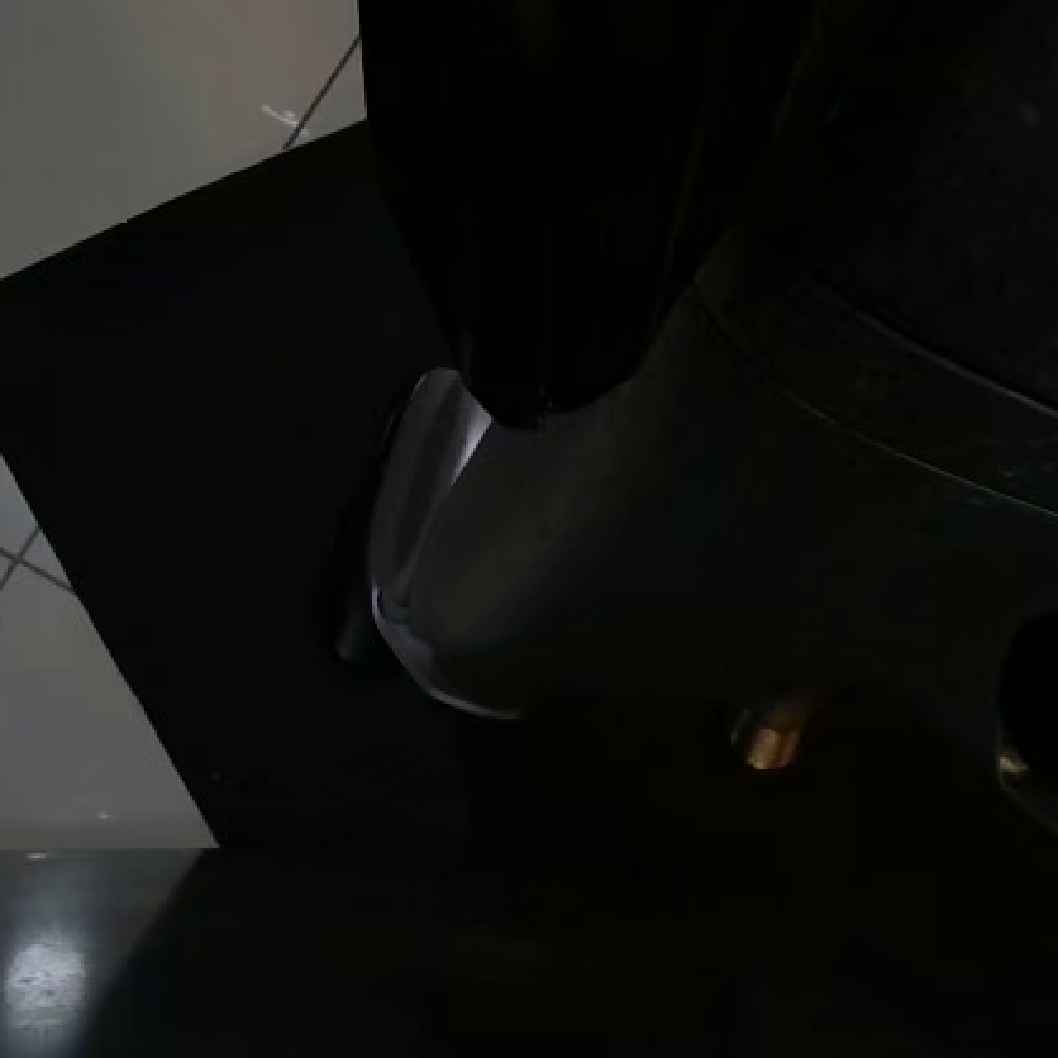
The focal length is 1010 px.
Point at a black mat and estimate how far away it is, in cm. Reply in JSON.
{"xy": [224, 532], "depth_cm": 58.5}
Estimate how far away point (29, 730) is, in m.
0.556
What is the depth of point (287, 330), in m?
0.601
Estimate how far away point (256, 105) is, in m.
0.615
